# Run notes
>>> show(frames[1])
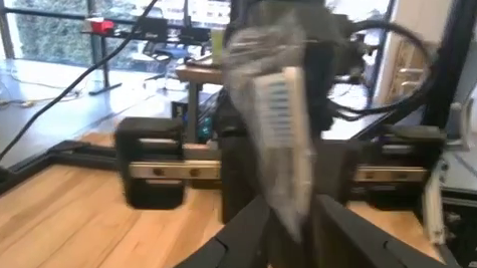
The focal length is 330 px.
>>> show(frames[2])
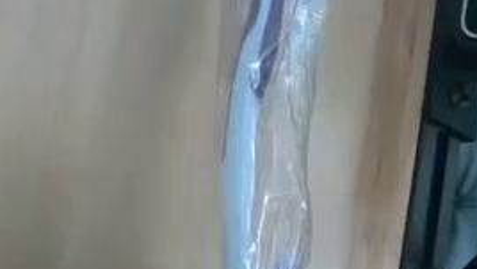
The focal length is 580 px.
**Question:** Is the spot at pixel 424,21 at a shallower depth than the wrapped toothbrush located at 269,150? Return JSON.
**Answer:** {"result": false}

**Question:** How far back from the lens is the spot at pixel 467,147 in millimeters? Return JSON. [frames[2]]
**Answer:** {"result_mm": 176}

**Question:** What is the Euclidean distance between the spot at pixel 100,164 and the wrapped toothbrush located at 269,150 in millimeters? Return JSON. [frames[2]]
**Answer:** {"result_mm": 33}

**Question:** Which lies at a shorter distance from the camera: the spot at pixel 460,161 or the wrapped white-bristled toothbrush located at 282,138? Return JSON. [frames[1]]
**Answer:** {"result": "wrapped white-bristled toothbrush located at 282,138"}

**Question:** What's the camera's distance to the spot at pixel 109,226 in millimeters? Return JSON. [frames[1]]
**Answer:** {"result_mm": 505}

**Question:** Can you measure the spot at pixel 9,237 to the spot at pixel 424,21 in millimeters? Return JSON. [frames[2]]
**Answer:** {"result_mm": 137}

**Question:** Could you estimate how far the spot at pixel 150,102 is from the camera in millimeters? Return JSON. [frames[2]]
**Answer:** {"result_mm": 120}

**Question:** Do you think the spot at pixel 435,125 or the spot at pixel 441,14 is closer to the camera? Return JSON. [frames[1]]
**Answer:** {"result": "spot at pixel 435,125"}

